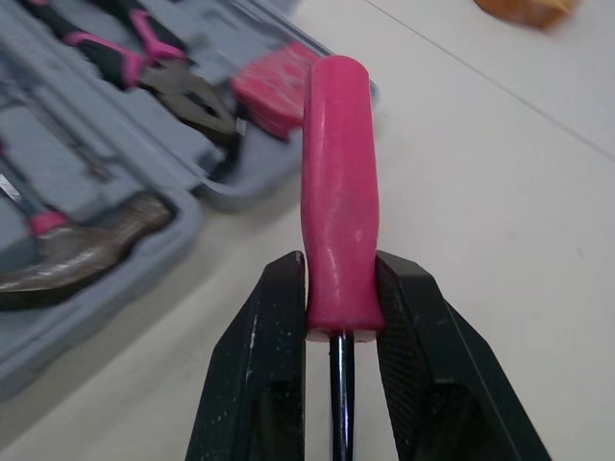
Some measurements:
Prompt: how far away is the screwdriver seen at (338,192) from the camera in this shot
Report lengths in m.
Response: Approx. 0.094 m.

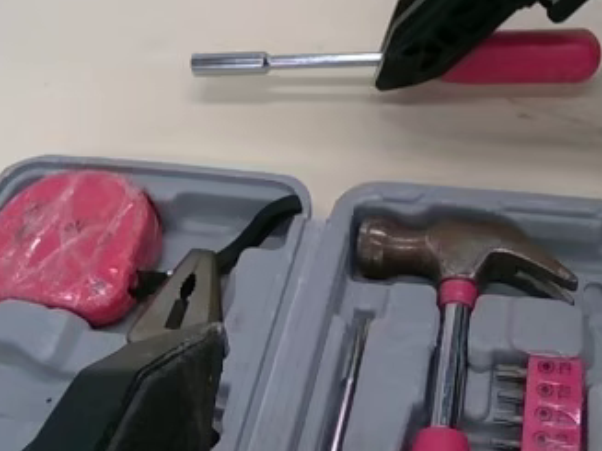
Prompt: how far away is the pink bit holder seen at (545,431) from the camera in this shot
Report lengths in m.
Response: Approx. 0.187 m.

